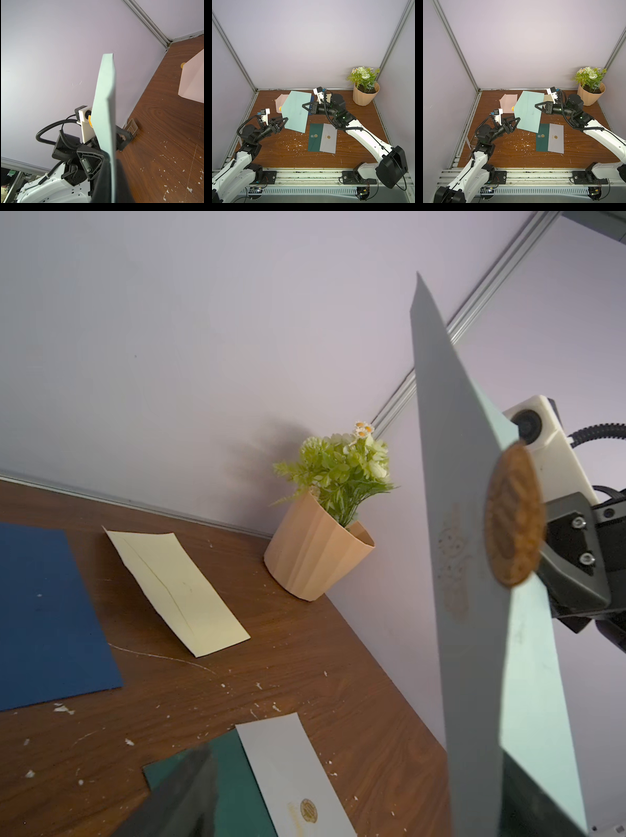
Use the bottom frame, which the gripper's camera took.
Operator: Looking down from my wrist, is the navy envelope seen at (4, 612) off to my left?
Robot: Yep.
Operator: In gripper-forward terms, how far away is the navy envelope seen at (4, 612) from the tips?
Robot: I'd say 197 mm.
